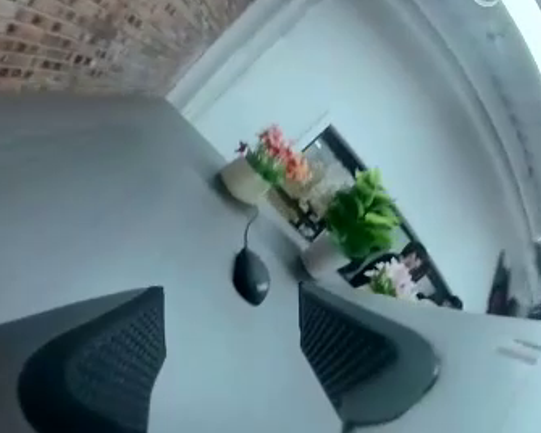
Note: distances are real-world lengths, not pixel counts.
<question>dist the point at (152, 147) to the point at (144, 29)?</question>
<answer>Around 4.2 feet.</answer>
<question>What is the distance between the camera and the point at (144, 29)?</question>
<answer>Around 3.5 feet.</answer>
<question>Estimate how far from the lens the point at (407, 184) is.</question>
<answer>Around 9.0 feet.</answer>
